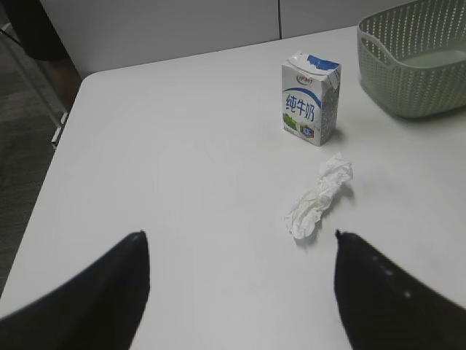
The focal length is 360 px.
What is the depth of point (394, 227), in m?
0.370
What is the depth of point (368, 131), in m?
0.470
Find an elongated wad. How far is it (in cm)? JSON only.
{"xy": [319, 197], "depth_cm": 38.8}
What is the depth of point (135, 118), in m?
0.571
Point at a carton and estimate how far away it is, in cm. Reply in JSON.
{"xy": [311, 103], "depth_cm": 42.7}
